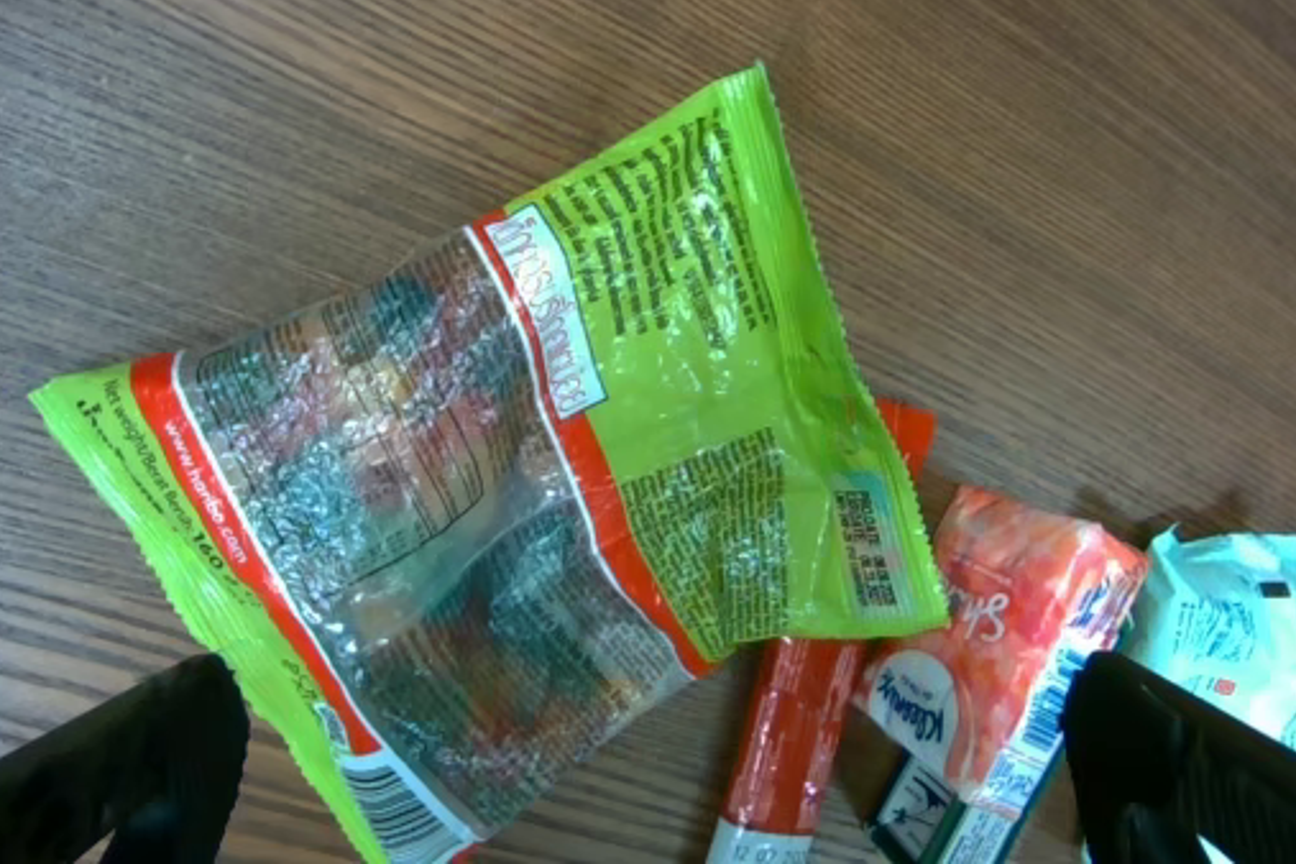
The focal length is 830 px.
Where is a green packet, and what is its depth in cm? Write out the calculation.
Location: (530, 479)
Edge pixels: (203, 640), (844, 352)
Span in pixels = sqrt((844 - 203)**2 + (640 - 352)**2) = 703 px
Real span ~ 15.5 cm
Depth = focal length * real span / span in pixels = 830 * 15.5 / 703 = 18.3 cm
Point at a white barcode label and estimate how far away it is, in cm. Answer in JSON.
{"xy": [415, 816], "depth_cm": 18.6}
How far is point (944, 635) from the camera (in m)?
0.216
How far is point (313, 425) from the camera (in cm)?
16.5
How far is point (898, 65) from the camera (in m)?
0.226
